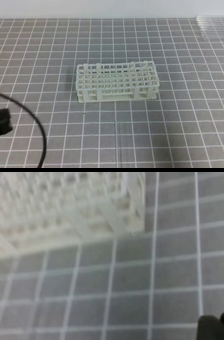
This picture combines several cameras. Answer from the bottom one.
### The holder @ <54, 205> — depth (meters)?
0.380 m

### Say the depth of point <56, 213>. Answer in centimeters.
36.7 cm

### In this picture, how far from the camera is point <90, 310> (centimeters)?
35.3 cm

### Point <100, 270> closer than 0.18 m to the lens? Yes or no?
no

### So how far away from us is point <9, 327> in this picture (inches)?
14.9 in

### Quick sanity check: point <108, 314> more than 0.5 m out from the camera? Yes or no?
no

